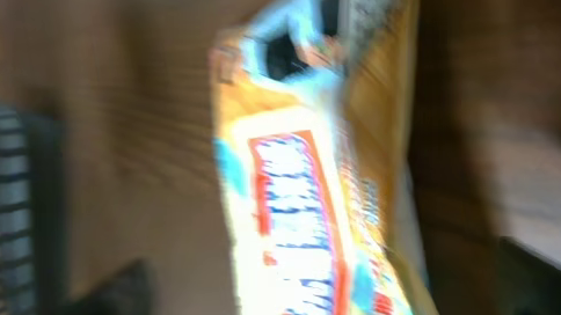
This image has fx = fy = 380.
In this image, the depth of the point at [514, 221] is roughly 12.6 centimetres.
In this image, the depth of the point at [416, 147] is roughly 15.0 centimetres.
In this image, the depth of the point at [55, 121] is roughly 52.0 centimetres.
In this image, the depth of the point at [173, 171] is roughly 30.0 centimetres.
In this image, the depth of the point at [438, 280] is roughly 14.9 centimetres.
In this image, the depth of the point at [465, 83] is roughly 13.3 centimetres.
